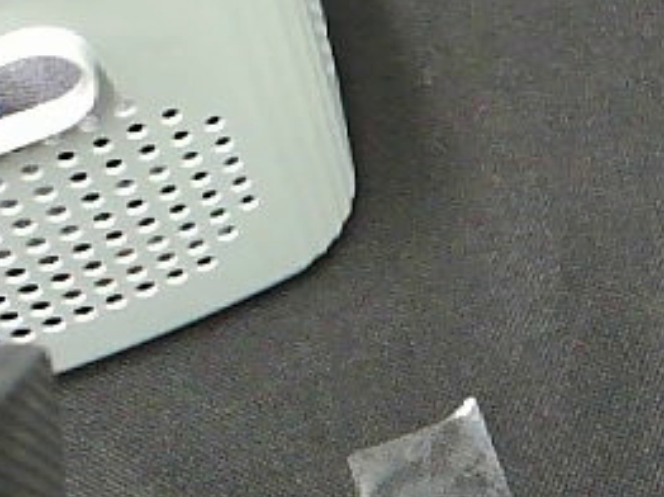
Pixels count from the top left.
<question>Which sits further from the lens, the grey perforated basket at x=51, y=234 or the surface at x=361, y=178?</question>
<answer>surface at x=361, y=178</answer>
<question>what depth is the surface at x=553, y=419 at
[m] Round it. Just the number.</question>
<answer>0.40</answer>
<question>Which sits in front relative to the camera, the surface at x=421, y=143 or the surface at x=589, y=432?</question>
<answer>surface at x=589, y=432</answer>
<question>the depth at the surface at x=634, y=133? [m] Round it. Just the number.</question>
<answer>0.46</answer>
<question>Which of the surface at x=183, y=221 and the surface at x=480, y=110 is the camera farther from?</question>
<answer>surface at x=480, y=110</answer>
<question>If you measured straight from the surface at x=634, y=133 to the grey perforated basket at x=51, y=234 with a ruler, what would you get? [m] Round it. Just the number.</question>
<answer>0.21</answer>
